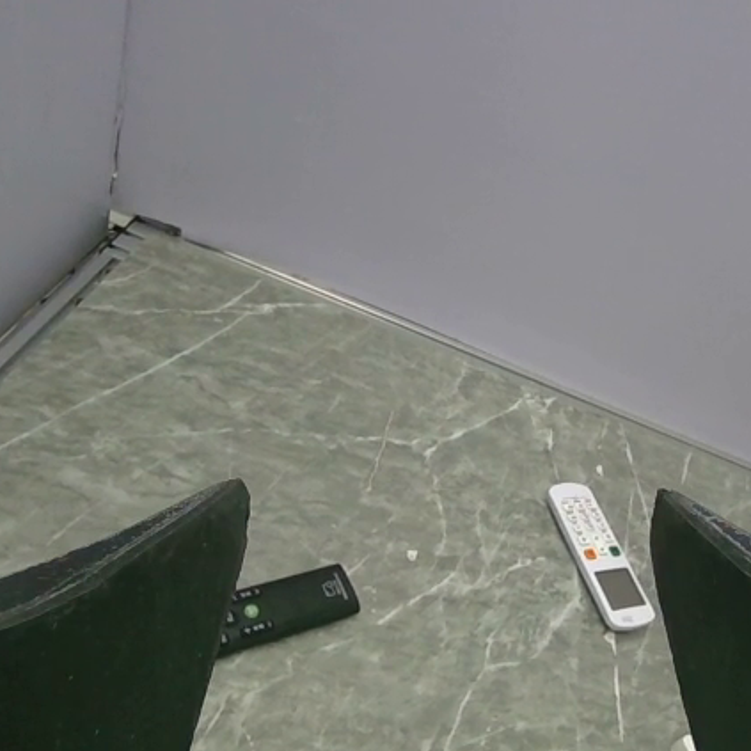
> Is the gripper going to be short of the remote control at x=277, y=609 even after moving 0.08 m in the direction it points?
yep
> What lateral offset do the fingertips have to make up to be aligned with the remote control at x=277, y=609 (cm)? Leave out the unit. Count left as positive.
12.4
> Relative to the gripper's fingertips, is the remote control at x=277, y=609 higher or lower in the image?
lower
